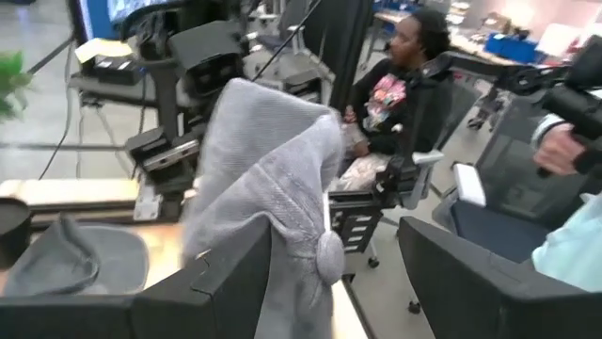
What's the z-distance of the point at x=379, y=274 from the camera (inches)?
72.0

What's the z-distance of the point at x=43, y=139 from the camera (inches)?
90.0

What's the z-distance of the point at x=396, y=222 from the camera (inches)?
87.7

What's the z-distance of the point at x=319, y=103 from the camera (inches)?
11.9

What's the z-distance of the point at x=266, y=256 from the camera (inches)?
3.9

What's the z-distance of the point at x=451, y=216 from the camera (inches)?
59.5

